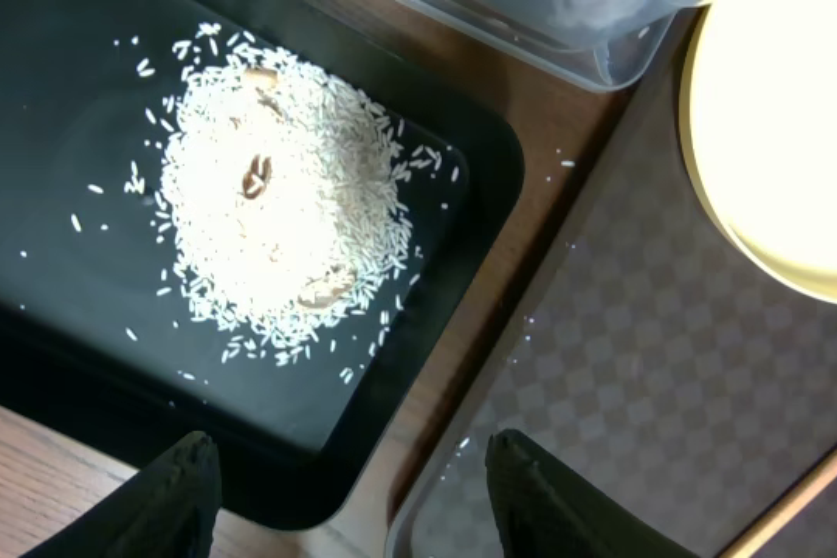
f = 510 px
Figure out whether the black tray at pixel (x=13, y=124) lies left or right of the hand.
A. right B. left
=> B.
From the tips of the fingers, how far forward along the approach axis is the black tray?
A. 414 mm B. 250 mm C. 151 mm D. 91 mm
=> C.
Is the black tray higher or lower than the gripper's aim point in the wrist camera, and by what distance?
A. up 38 mm B. down 38 mm
=> A.
